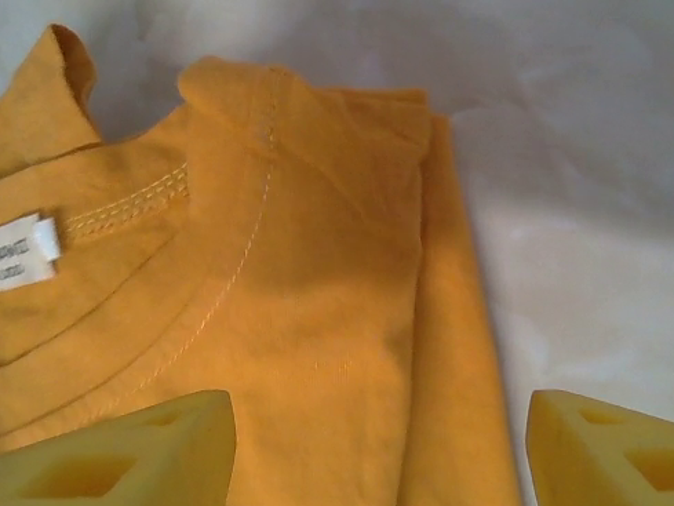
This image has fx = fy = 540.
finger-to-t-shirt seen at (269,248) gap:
5.3 centimetres
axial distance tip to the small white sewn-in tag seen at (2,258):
5.7 centimetres
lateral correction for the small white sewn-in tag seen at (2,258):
left: 10.2 centimetres
